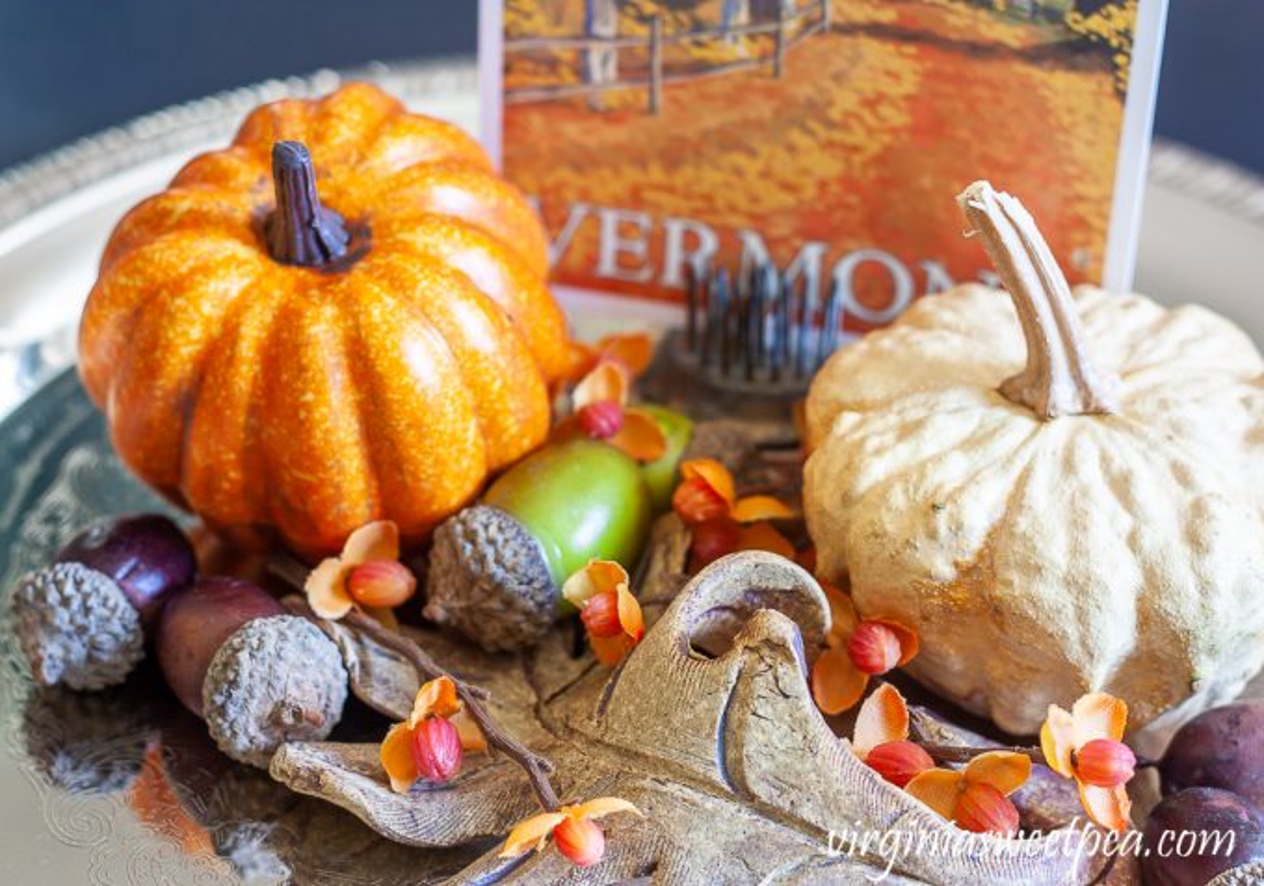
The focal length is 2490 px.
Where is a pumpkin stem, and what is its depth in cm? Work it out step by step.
Position in the image: (1040, 312)
Endpoints: (986, 182), (1080, 415)
Apparent size = √((1080 - 986)² + (415 - 182)²) = 251 px
Actual size ≈ 3.4 cm
Depth = focal length · actual size / apparent size = 2490 · 3.4 / 251 = 33.7 cm
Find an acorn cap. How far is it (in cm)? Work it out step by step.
Position in the image: (274, 688)
Endpoints: (216, 742), (328, 638)
Apparent size = √((328 - 216)² + (742 - 638)²) = 153 px
Actual size ≈ 2.0 cm
Depth = focal length · actual size / apparent size = 2490 · 2.0 / 153 = 32.5 cm
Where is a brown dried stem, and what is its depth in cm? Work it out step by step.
Position in the image: (434, 673)
Endpoints: (274, 558), (560, 803)
Apparent size = √((560 - 274)² + (803 - 558)²) = 377 px
Actual size ≈ 5.0 cm
Depth = focal length · actual size / apparent size = 2490 · 5.0 / 377 = 33.0 cm
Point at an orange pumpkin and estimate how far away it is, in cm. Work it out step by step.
Position in the image: (326, 325)
Endpoints: (99, 403), (545, 244)
Apparent size = √((545 - 99)² + (403 - 244)²) = 473 px
Actual size ≈ 6.8 cm
Depth = focal length · actual size / apparent size = 2490 · 6.8 / 473 = 35.8 cm
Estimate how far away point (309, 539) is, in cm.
36.0
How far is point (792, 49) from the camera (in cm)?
39.6
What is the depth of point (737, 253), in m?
0.42
